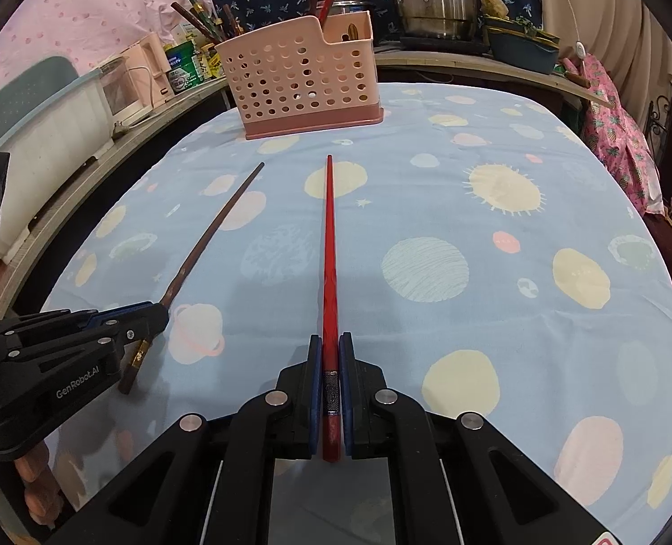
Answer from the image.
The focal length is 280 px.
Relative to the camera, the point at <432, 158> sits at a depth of 0.218 metres.
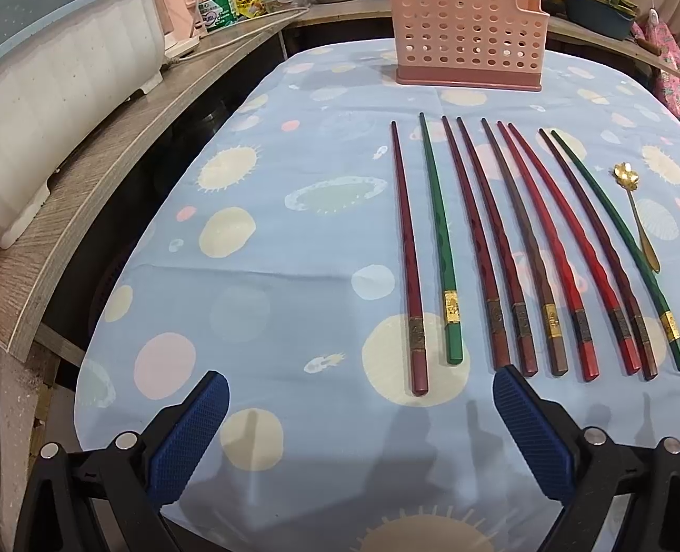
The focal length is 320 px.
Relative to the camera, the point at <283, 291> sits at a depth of 0.192 metres.
